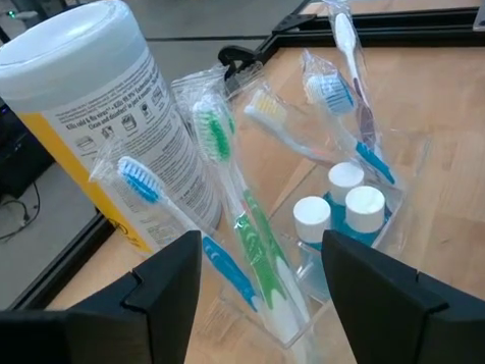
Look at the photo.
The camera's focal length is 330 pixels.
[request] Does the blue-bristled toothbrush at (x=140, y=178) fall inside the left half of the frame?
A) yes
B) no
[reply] A)
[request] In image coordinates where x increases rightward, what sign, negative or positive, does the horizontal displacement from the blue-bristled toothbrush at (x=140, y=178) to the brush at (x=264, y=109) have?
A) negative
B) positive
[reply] B)
